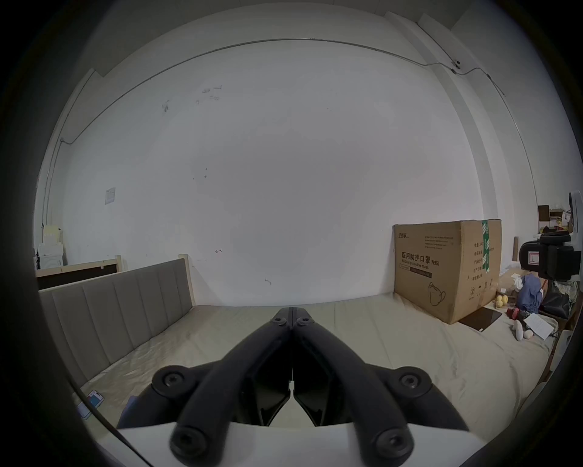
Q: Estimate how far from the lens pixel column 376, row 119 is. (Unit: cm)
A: 112.1 cm
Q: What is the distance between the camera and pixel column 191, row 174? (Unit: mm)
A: 1114 mm
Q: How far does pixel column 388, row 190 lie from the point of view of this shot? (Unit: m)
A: 1.125 m
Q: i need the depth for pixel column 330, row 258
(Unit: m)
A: 1.124 m
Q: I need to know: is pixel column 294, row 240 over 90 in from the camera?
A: No
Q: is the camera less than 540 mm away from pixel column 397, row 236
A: No
